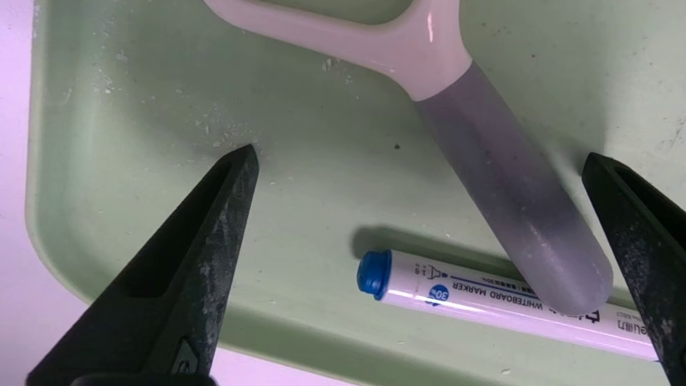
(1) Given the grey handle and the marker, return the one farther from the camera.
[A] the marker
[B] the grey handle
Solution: A
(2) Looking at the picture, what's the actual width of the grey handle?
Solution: 2.1 cm.
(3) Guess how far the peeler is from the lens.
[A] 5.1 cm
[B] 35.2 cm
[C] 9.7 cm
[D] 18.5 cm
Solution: C
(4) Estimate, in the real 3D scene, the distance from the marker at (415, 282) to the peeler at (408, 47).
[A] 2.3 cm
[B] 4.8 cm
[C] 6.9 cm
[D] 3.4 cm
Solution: C
